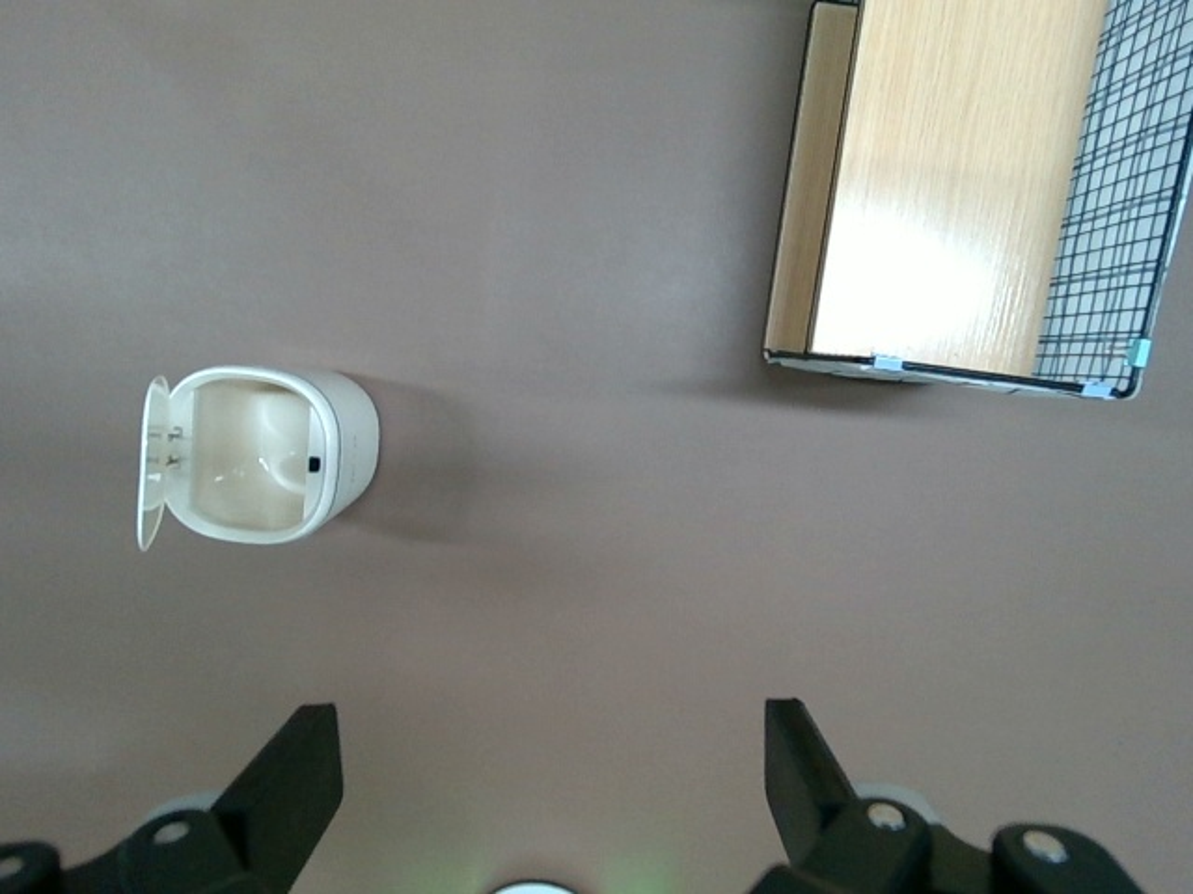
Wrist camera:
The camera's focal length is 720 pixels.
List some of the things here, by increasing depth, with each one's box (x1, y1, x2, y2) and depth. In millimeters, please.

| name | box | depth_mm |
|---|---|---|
| wood and wire shelf | [764, 0, 1193, 399] | 508 |
| white trash can | [138, 367, 380, 549] | 553 |

